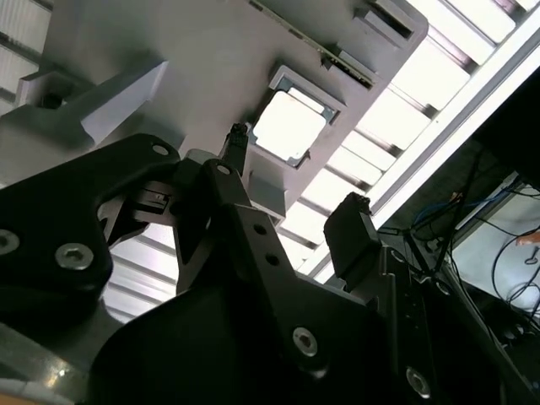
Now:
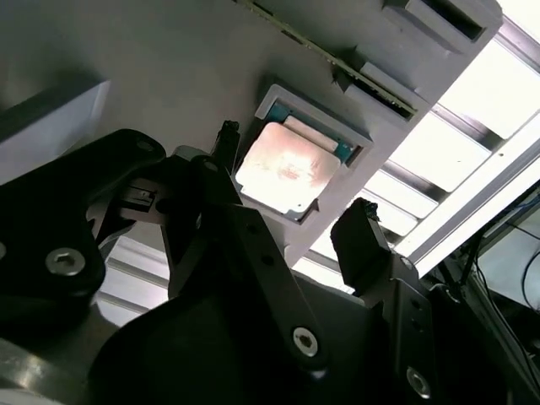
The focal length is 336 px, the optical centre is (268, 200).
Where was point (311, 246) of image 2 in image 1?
[304, 192]
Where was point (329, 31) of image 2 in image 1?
[319, 31]
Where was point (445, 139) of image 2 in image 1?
[398, 109]
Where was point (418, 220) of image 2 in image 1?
[382, 172]
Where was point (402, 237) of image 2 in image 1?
[370, 186]
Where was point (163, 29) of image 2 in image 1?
[209, 26]
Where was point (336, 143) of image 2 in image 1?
[322, 107]
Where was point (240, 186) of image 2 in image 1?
[256, 139]
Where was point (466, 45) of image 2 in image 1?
[403, 42]
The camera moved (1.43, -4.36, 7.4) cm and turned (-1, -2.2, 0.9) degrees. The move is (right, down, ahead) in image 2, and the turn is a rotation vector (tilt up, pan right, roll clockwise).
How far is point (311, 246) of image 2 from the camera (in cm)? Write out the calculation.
Match in image 1: (304, 192)
Lens distortion: small
Corrected for the turn = (304, 192) rotated by (1, 2.2, -0.9) degrees = (317, 185)
Parallax in y = 185 − 246 = -61 px
Pixels from centre = 185 − 200 = -15 px
Depth = (focal length × move down − pixels from centre × move ahead) / parallax = (336 × (-4.36) − (-15) × 7.4) / (-61) = (-1464.96 − (-111)) / (-61) = -1353.96 / (-61) = 22.2 cm
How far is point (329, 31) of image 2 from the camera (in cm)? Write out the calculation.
Match in image 1: (319, 31)
Lens distortion: small
Corrected for the turn = (319, 31) rotated by (1, 2.2, -0.9) degrees = (330, 22)
Parallax in y = 22 − 31 = -9 px, too small to triangulate
Depth ≈ 14.5 cm
